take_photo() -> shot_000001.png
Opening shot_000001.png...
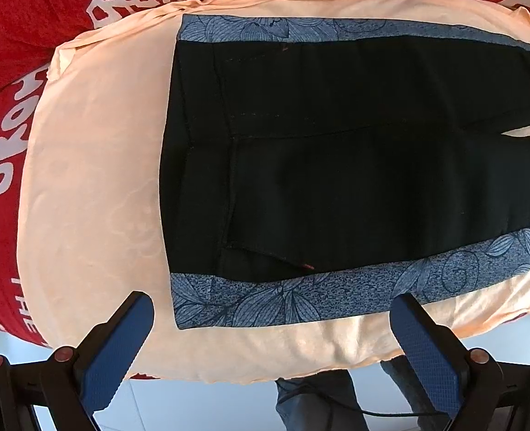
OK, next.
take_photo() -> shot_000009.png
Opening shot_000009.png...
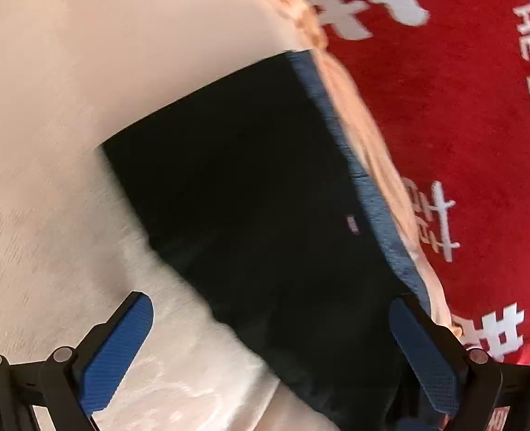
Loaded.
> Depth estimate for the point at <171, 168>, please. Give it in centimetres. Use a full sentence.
The range from the camera to the point at <171, 168> is 13.3 centimetres.
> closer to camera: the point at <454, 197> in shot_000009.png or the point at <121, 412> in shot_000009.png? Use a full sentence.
Of the point at <454, 197> in shot_000009.png and the point at <121, 412> in shot_000009.png, nearest the camera position is the point at <121, 412> in shot_000009.png.
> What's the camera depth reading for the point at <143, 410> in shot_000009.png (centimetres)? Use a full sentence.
Along the camera's viewing axis, the point at <143, 410> in shot_000009.png is 11.0 centimetres out.
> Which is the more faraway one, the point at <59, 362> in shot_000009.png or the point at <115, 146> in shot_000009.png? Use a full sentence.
Comparing the point at <59, 362> in shot_000009.png with the point at <115, 146> in shot_000009.png, the object at greater depth is the point at <115, 146> in shot_000009.png.
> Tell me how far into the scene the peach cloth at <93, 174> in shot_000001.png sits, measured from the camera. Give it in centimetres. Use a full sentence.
The peach cloth at <93, 174> in shot_000001.png has a depth from the camera of 30.0 centimetres.
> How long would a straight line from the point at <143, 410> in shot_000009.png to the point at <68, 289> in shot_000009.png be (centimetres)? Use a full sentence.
Between the point at <143, 410> in shot_000009.png and the point at <68, 289> in shot_000009.png, the distance is 7.3 centimetres.
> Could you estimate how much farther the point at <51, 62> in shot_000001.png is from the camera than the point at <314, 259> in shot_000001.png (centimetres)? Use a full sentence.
Seen from the camera, the point at <51, 62> in shot_000001.png lies further off than the point at <314, 259> in shot_000001.png by about 7.8 centimetres.
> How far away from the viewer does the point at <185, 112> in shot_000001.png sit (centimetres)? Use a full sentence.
From the lens, the point at <185, 112> in shot_000001.png is about 27.2 centimetres away.
